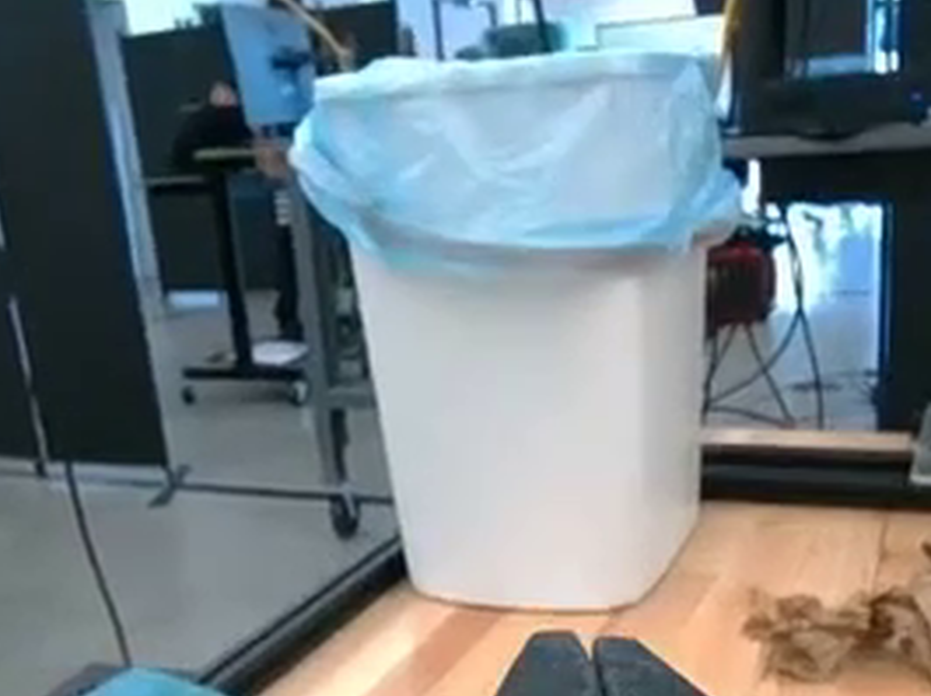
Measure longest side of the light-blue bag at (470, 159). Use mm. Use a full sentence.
The longest visible dimension of the light-blue bag at (470, 159) is 206 millimetres.

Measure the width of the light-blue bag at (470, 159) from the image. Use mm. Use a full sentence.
The estimated width of the light-blue bag at (470, 159) is 86 millimetres.

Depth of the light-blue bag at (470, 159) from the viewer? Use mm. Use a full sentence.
Along the camera's viewing axis, the light-blue bag at (470, 159) is 529 millimetres out.

